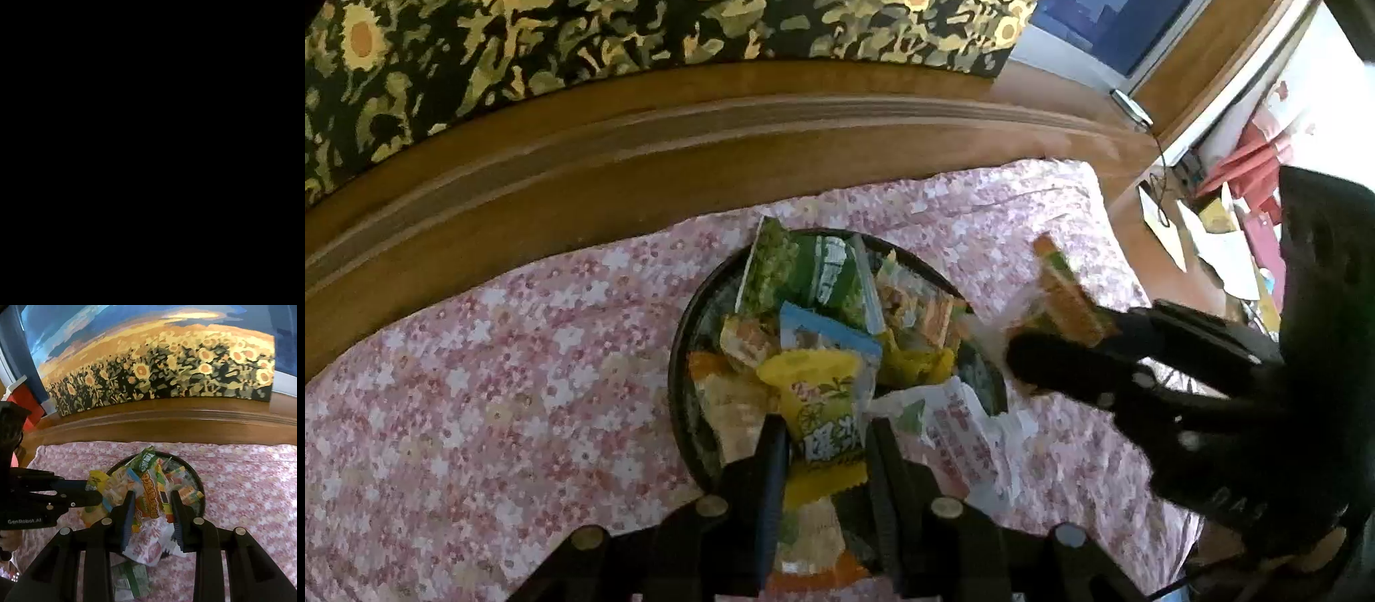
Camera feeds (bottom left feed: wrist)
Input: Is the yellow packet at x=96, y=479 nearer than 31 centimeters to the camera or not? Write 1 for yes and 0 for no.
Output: 1
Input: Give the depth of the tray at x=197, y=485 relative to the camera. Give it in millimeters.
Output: 187 millimeters
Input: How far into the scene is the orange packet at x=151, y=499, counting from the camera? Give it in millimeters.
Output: 101 millimeters
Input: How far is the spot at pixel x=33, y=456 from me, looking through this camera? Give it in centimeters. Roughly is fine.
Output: 45 centimeters
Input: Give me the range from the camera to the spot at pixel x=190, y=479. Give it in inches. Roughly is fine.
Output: 8 inches
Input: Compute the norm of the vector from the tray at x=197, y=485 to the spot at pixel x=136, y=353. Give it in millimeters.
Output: 222 millimeters
